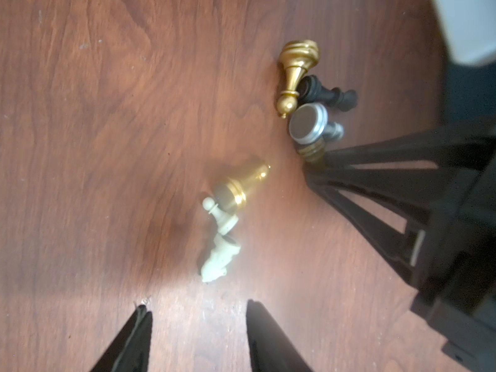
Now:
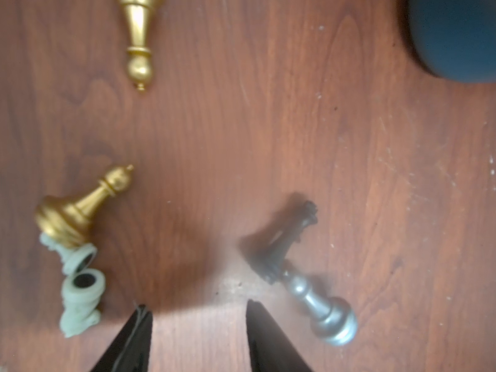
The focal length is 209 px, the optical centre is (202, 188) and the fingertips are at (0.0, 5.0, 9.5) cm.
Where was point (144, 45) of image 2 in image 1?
[295, 90]
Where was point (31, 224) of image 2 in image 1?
[193, 193]
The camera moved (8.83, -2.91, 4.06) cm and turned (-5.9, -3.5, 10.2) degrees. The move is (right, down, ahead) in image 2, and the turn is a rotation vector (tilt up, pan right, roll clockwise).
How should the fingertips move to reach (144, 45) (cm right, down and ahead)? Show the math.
In image 1: (295, 90)
Lens distortion: small
Without the rotation = (295, 90) rotated by (5.9, 3.5, -10.2) degrees = (294, 41)
Disparity in x = 294 - 144 = 150 px
Pixels from centre = 294 - 202 = 92 px
Depth = (focal length · move right - pixels from centre · move ahead) / disparity = (209 · 8.83 - 92 · 4.06) / 150 = (1845.47 - 373.52) / 150 = 1471.95 / 150 = 9.8 cm
Right of the camera ≈ -2.7 cm
Down from the camera ≈ -6.3 cm
From the fingertips = (right, down, depth) - fingertips = (-2.7, -6.3, 9.8) - (0.0, 5.0, 9.5) = (-2.7, -11.3, 0.3) cm
Is that point where the fingertips would close? no
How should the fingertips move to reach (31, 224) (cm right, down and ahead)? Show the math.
In image 1: (193, 193)
Lens distortion: small
Without the rotation = (193, 193) rotated by (5.9, 3.5, -10.2) degrees = (205, 172)
Disparity in x = 205 - 31 = 174 px
Pixels from centre = 205 - 202 = 3 px
Depth = (focal length · move right - pixels from centre · move ahead) / disparity = (209 · 8.83 - 3 · 4.06) / 174 = (1845.47 - 12.18) / 174 = 1833.29 / 174 = 10.5 cm
Right of the camera = (x - centre x) · depth / focal length = (31 - 202) · 10.5 / 209 = -8.6 cm
Down from the camera = (y - centre y) · depth / focal length = (224 - 188) · 10.5 / 209 = 1.8 cm
From the fingertips = (right, down, depth) - fingertips = (-8.6, 1.8, 10.5) - (0.0, 5.0, 9.5) = (-8.6, -3.2, 1.0) cm
Is that point where the fingertips would close? no
